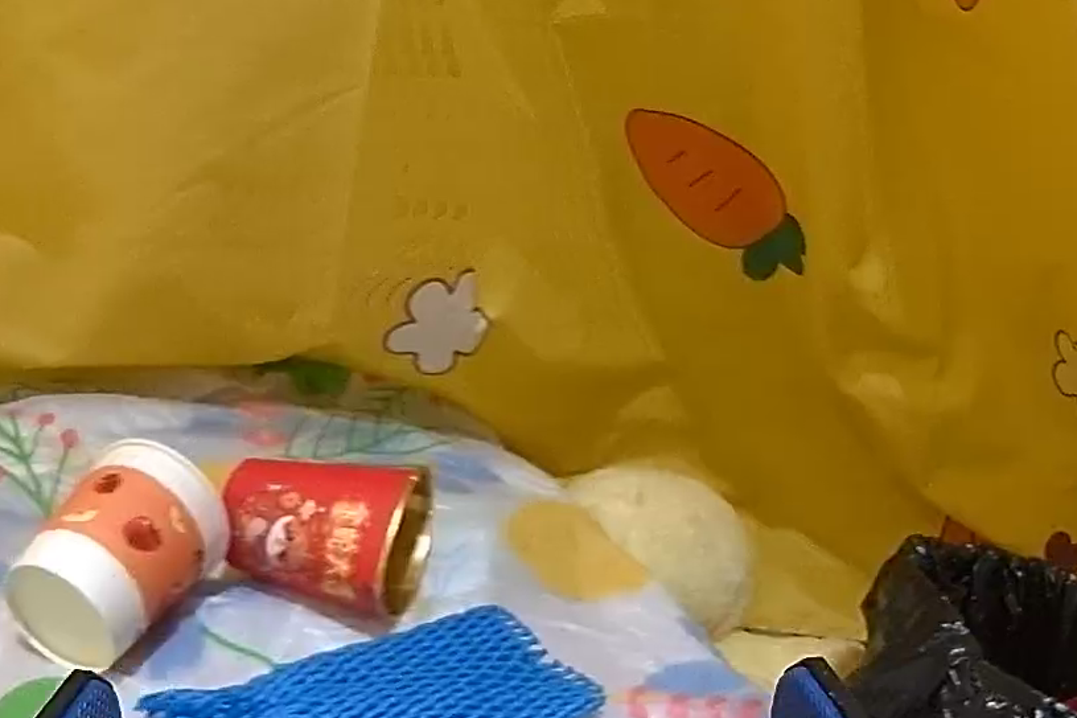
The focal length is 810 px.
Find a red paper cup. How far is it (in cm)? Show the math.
Pixel: (328, 533)
Edge pixels: (322, 602), (330, 462)
Span in pixels = √((330 - 322)² + (602 - 462)²) = 140 px
True span ≈ 6.1 cm
Depth = focal length · true span / span in pixels = 810 · 6.1 / 140 = 35.3 cm
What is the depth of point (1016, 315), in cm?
43.3
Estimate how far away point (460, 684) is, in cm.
29.9
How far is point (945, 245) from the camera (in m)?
0.466
